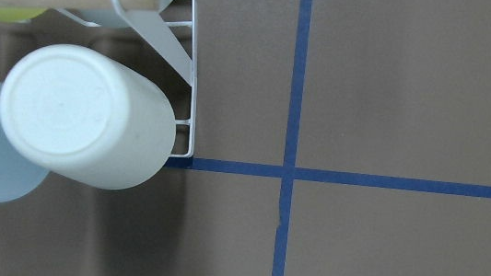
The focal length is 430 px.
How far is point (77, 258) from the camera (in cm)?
34.6
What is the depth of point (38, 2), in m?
0.17
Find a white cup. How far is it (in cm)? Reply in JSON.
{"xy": [81, 114], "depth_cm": 19.0}
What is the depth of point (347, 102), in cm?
35.1
